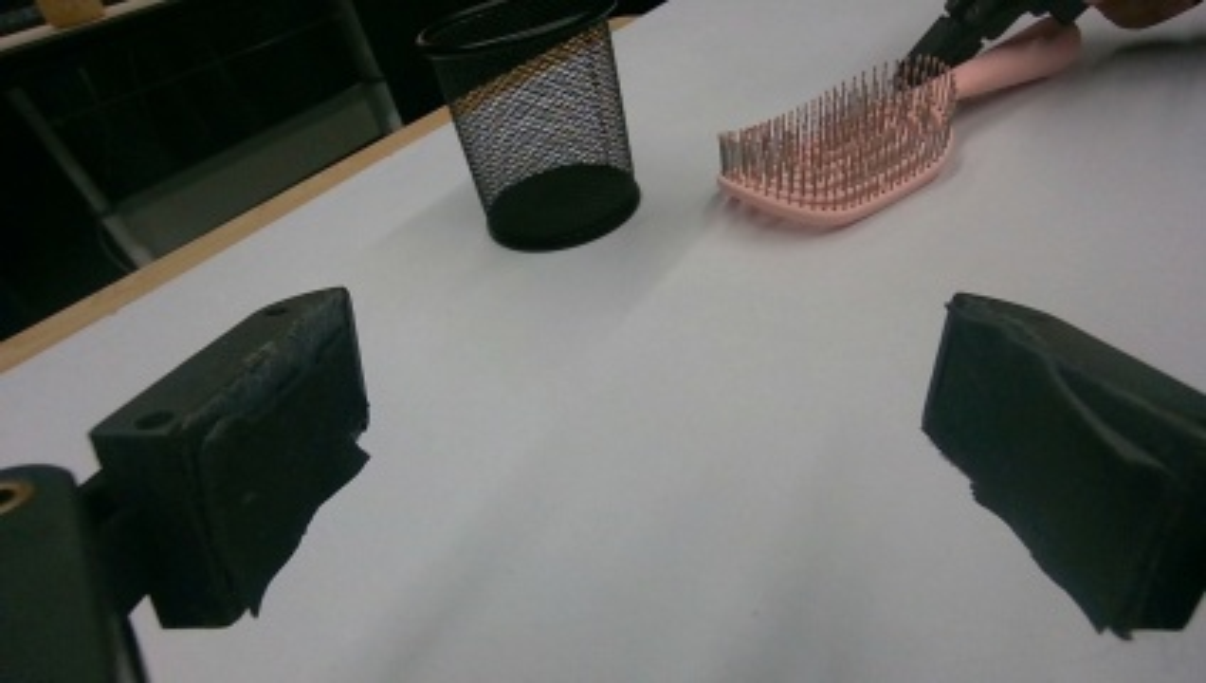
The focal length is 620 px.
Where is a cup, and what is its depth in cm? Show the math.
Pixel: (550, 129)
Endpoints: (460, 134), (624, 111)
Span in pixels = √((624 − 460)² + (134 − 111)²) = 166 px
True span ≈ 7.7 cm
Depth = focal length × true span / span in pixels = 620 × 7.7 / 166 = 28.8 cm
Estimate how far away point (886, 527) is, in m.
0.161
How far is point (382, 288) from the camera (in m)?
0.310
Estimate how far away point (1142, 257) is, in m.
0.223
